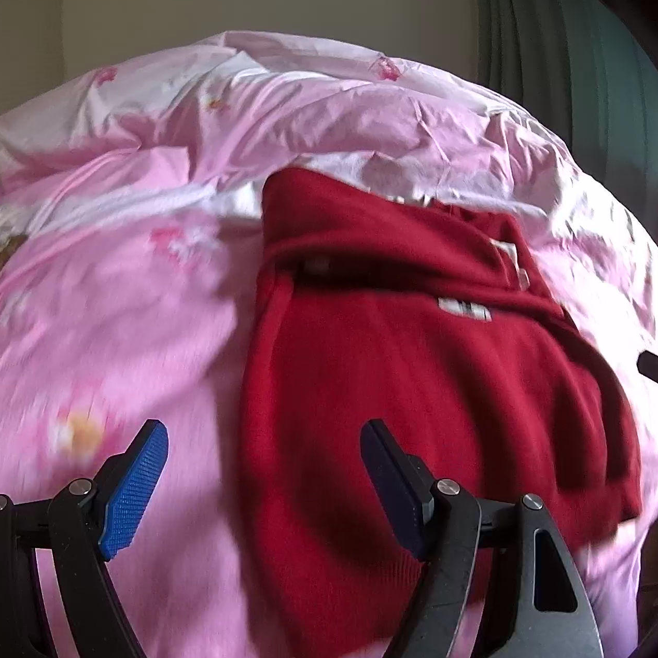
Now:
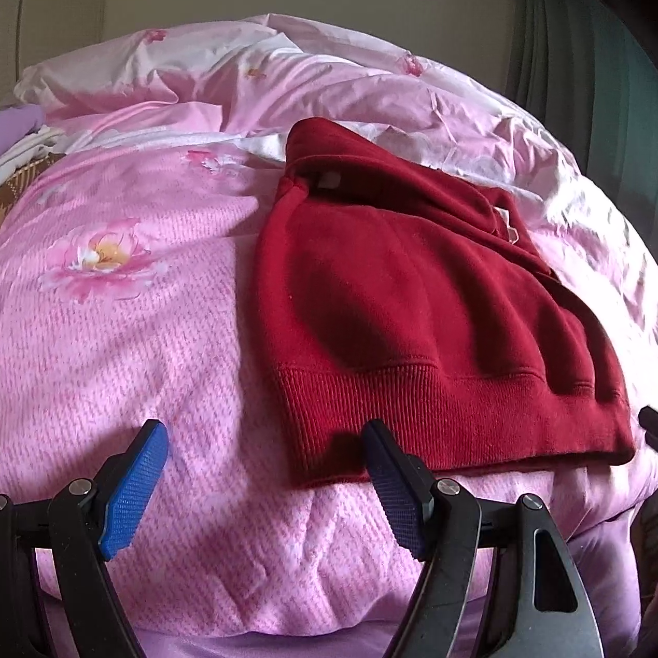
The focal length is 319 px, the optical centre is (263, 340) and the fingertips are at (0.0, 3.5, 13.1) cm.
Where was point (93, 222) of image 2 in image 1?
[57, 384]
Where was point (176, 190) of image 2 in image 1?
[141, 305]
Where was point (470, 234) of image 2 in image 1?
[477, 300]
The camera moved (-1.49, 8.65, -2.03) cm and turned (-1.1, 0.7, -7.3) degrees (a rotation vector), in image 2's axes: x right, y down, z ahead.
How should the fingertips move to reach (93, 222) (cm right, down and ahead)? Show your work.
Same point in image 1: (57, 384)
Lens distortion: too large to triangulate
Depth ≈ 19.4 cm
Right of the camera ≈ -12.2 cm
Down from the camera ≈ -8.5 cm
Offset = (right, down, depth) − fingertips = (-12.2, -8.5, 19.4) − (0.0, 3.5, 13.1) = (-12.2, -12.0, 6.3) cm
Between the fingers? no
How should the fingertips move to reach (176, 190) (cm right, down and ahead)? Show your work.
Same point in image 1: (141, 305)
Lens distortion: too large to triangulate
Depth ≈ 24.6 cm
Right of the camera ≈ -7.5 cm
Down from the camera ≈ -13.0 cm
Offset = (right, down, depth) − fingertips = (-7.5, -13.0, 24.6) − (0.0, 3.5, 13.1) = (-7.5, -16.5, 11.5) cm
Between the fingers? no
